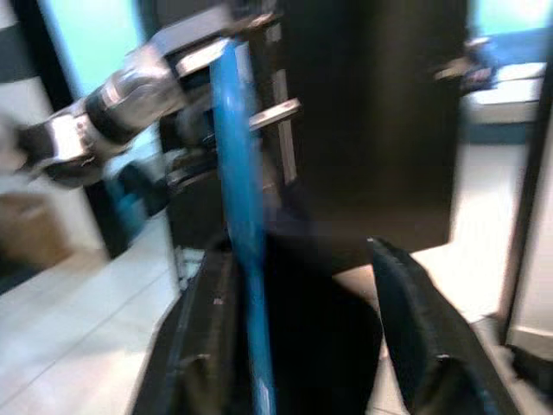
| 3D dist the spot at pixel 535,229 to the spot at pixel 107,151 | 100.2 cm |
| closer one (the spot at pixel 520,329, the spot at pixel 427,283) | the spot at pixel 427,283 |
| range the spot at pixel 520,329 to the spot at pixel 244,247 | 117.1 cm |
| depth at the spot at pixel 535,229 | 88.9 cm |
| deeper object, the spot at pixel 107,151 vs the spot at pixel 244,247 | the spot at pixel 107,151 |
| range to the spot at pixel 544,104 | 83.6 cm |
| depth at the spot at pixel 524,290 | 93.3 cm |
| direct distance the spot at pixel 427,283–the spot at pixel 544,104 | 100.2 cm |
